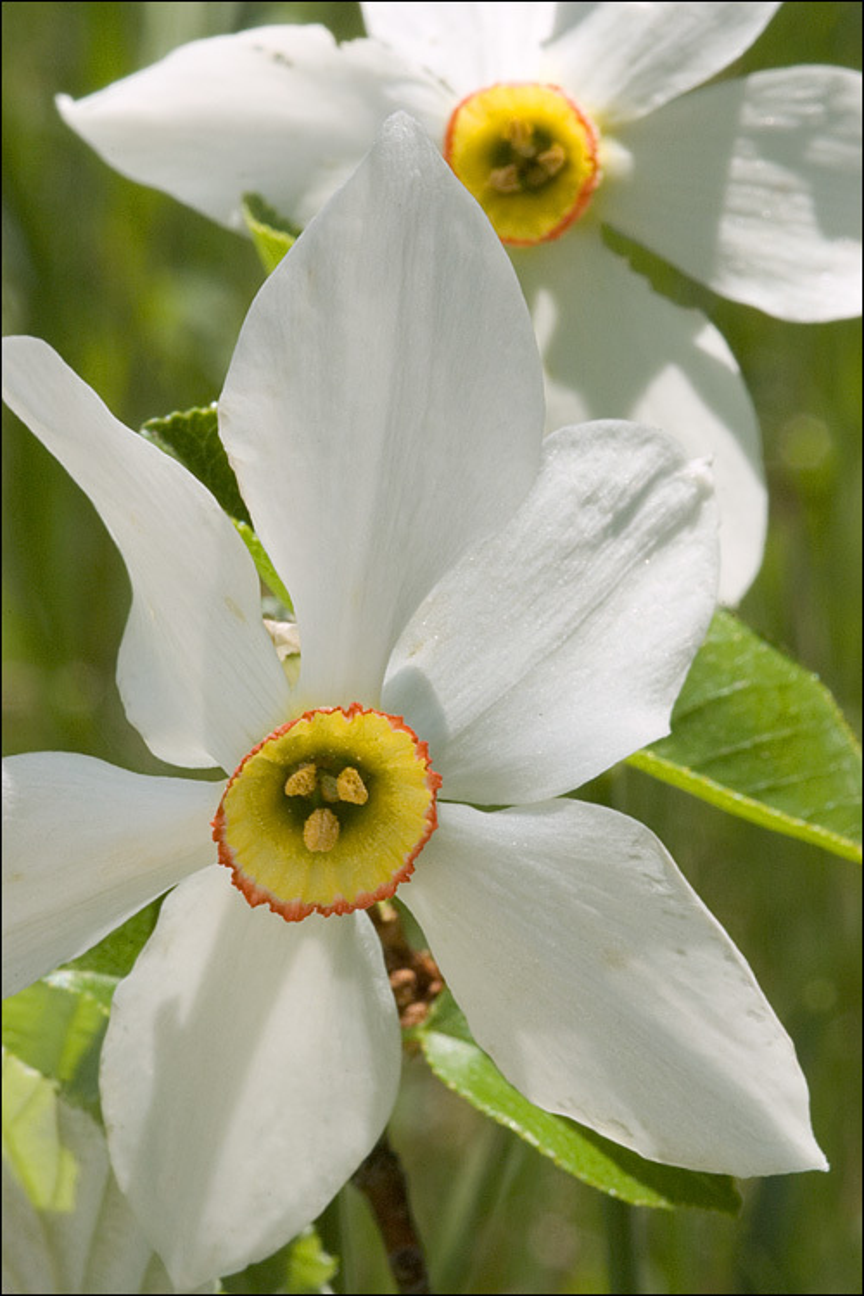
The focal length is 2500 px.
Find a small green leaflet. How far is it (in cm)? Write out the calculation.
Pixel: (560, 1130)
Edges: (415, 1037), (733, 1213)
Apparent size = √((733 − 415)² + (1213 − 1037)²) = 363 px
True size ≈ 2.2 cm
Depth = focal length × true size ÷ apparent size = 2500 × 2.2 ÷ 363 = 15.2 cm
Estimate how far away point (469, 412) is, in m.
0.131
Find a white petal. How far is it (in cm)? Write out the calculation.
Pixel: (381, 405)
Edges: (339, 700), (422, 135)
Apparent size = √((422 − 339)² + (700 − 135)²) = 571 px
True size ≈ 3.0 cm
Depth = focal length × true size ÷ apparent size = 2500 × 3.0 ÷ 571 = 13.1 cm
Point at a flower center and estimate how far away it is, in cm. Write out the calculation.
Pixel: (327, 813)
Edges: (234, 882), (424, 743)
Apparent size = √((424 − 234)² + (882 − 743)²) = 235 px
True size ≈ 1.3 cm
Depth = focal length × true size ÷ apparent size = 2500 × 1.3 ÷ 235 = 13.8 cm
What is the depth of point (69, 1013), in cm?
16.3
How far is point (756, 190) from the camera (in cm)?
19.1
